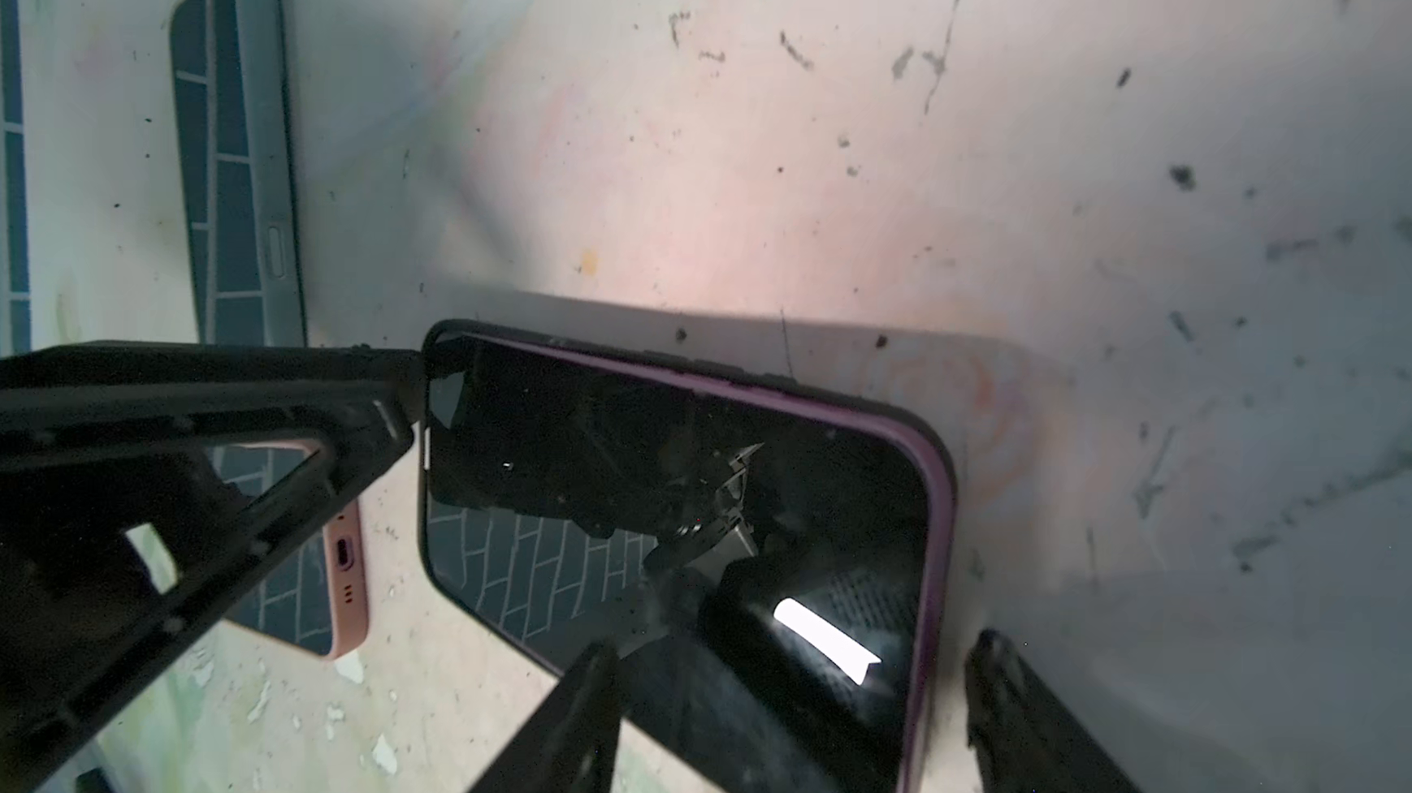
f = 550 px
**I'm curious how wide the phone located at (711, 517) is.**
I'd estimate 3.3 inches.

